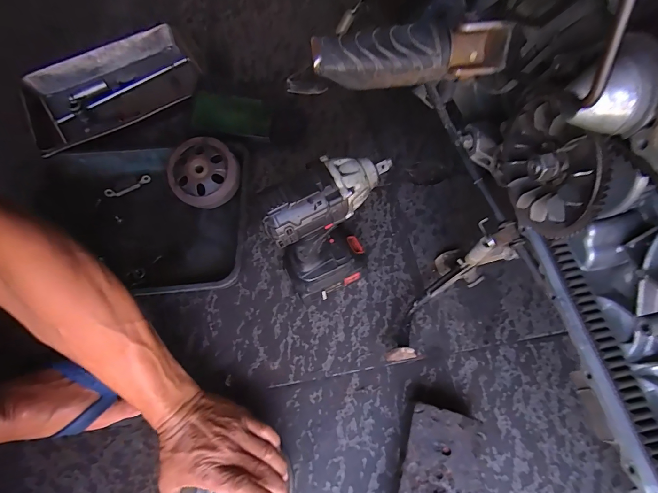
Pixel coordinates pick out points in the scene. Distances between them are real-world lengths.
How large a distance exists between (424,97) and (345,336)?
355mm

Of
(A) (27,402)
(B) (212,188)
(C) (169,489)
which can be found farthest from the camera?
(B) (212,188)

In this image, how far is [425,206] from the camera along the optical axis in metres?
0.615

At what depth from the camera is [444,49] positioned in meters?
0.204

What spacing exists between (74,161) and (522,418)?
0.825 m

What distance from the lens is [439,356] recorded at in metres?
0.508

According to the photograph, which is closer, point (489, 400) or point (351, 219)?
point (489, 400)

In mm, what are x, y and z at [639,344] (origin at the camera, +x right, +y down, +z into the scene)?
(250, 79, 287)

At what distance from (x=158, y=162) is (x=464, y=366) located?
625mm

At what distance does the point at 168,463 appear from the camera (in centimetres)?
38.3

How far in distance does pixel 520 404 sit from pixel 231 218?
518 mm

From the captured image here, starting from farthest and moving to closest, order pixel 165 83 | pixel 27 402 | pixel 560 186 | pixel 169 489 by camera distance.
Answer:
pixel 165 83
pixel 27 402
pixel 169 489
pixel 560 186

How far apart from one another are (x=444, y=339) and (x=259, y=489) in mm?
307

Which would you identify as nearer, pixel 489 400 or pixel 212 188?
pixel 489 400

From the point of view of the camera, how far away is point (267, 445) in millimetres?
400

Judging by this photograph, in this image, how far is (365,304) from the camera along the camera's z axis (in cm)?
54.4

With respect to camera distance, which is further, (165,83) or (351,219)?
(165,83)

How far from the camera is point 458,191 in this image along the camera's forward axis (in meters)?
0.613

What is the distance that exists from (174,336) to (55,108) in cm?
62.6

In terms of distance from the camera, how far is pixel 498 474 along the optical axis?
1.460 feet

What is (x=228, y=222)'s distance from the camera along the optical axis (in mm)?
613

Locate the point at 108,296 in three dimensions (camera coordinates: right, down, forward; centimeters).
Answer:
(-21.0, 4.8, 34.0)

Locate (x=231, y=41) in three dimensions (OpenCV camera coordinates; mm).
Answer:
(-226, -473, 820)
